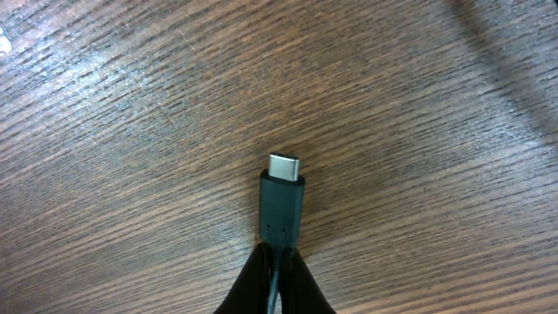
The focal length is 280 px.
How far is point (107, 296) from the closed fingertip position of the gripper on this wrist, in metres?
0.071

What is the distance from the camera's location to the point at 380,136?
3.08 inches

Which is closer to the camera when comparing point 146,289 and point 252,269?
point 252,269

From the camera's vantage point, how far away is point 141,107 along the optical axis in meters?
0.077

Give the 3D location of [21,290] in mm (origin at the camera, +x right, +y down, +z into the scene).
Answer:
(-99, 52, 109)

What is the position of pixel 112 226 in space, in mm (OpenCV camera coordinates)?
(-55, 24, 95)

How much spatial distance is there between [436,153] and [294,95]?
44 mm

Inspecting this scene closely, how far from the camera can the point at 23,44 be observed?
2.78 inches

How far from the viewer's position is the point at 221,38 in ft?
0.226

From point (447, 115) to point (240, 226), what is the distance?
69mm

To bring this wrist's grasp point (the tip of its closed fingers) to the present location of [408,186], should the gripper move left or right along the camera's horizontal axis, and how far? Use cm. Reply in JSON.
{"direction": "right", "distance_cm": 4.0}

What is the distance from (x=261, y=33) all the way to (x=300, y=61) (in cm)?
1.2

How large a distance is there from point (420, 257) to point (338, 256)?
0.028 metres

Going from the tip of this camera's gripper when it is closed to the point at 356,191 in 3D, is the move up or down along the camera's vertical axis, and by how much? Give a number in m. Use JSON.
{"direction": "up", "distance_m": 0.024}

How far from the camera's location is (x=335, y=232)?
0.093 m

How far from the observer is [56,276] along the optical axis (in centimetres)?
10.6

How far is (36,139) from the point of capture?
82 millimetres

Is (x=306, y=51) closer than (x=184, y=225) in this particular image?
Yes

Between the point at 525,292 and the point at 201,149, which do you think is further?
the point at 525,292

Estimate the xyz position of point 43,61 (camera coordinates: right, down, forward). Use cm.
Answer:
(-6.0, -2.4, 7.2)

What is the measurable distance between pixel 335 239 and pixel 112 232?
7.6 cm

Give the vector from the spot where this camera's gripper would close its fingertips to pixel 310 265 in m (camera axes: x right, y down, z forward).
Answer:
(0.012, 0.004, 0.005)

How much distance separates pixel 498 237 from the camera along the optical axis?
0.092m

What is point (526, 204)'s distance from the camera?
0.283 ft
